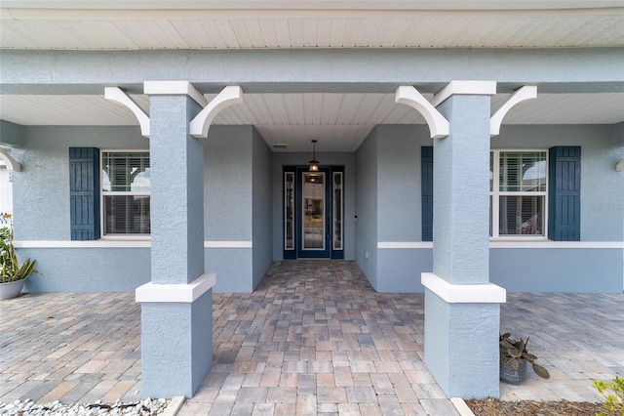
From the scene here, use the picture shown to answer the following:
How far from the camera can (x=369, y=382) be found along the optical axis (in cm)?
222

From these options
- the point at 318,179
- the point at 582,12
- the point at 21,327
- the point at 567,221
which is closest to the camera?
the point at 582,12

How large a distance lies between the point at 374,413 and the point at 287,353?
101cm

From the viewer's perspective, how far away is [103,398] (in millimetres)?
2051

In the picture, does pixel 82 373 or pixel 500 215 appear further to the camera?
pixel 500 215

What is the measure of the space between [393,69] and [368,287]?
354 cm

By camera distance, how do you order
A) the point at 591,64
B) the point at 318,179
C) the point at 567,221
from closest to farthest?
1. the point at 591,64
2. the point at 567,221
3. the point at 318,179

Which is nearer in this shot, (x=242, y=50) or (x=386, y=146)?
(x=242, y=50)

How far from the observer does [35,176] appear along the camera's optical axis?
4.47 meters

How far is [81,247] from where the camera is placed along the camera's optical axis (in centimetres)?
447

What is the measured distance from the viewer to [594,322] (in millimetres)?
3316

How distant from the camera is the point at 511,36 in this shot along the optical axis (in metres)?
1.94

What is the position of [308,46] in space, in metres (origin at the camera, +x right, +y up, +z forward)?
(-0.03, 1.21, 2.07)

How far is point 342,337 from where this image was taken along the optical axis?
2.96 metres

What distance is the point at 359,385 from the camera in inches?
86.2

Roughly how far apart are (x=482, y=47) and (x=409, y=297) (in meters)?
3.34

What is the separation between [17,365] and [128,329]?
88cm

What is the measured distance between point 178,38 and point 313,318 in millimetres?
3134

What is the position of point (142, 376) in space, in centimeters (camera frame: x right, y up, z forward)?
(-127, -126, 206)

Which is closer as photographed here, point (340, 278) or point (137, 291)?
point (137, 291)

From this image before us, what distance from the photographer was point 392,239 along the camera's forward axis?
440 cm

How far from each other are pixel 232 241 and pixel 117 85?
2745mm

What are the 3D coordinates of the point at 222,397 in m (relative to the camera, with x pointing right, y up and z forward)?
(-0.67, -1.42, 2.05)
